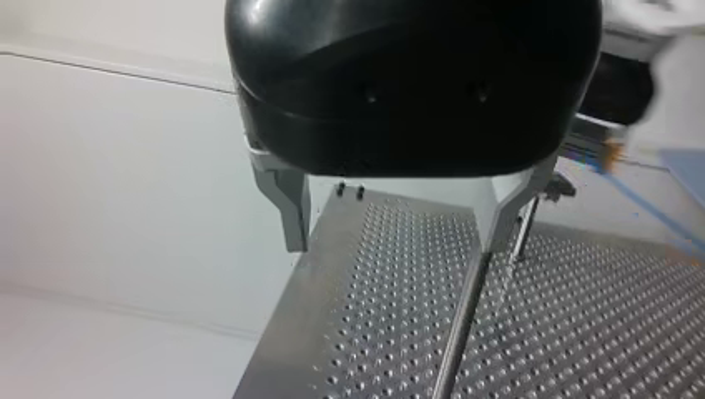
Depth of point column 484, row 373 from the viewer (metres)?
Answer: ~0.403 m
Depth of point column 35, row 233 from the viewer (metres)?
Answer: ~1.405 m
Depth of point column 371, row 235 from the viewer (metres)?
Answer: ~0.621 m
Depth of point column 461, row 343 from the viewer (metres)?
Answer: ~0.302 m
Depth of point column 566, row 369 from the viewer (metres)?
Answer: ~0.429 m
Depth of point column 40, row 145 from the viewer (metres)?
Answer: ~1.306 m
